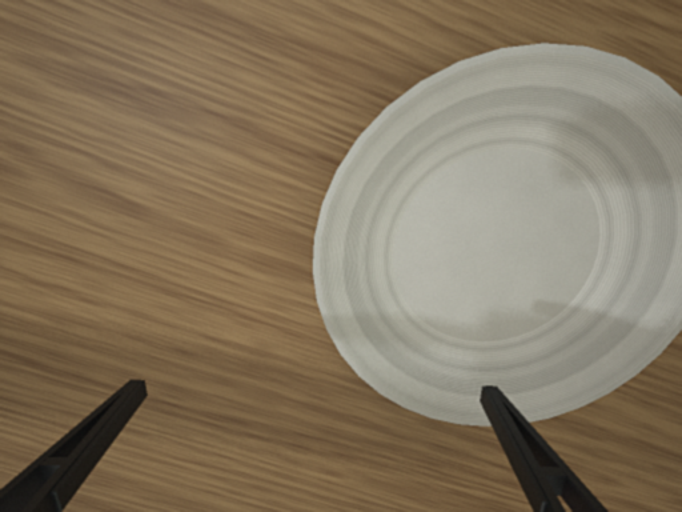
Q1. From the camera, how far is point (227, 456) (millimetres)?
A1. 242 millimetres

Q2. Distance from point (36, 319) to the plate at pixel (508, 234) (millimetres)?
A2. 259 millimetres

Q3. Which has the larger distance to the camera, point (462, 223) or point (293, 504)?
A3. point (293, 504)

